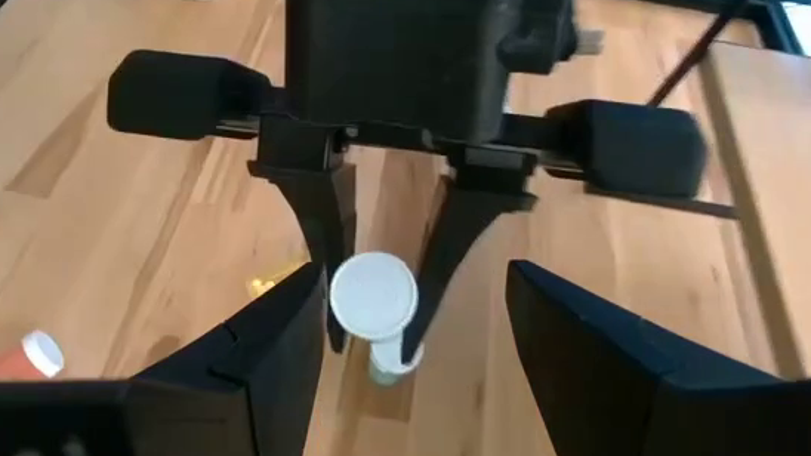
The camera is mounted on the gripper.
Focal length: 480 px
Q1. In this wrist-cam shot, should you move up or down to point straight at the white cap at (x=42, y=351)?
A1. In the picture, down.

Q2. how much further forward from the fingertips to the white cap at (x=42, y=351)
A2. 12.2 centimeters more.

Q3. sideways move needed to align with the white cap at (x=42, y=351)?
A3. 20.0 centimeters left, more or less.

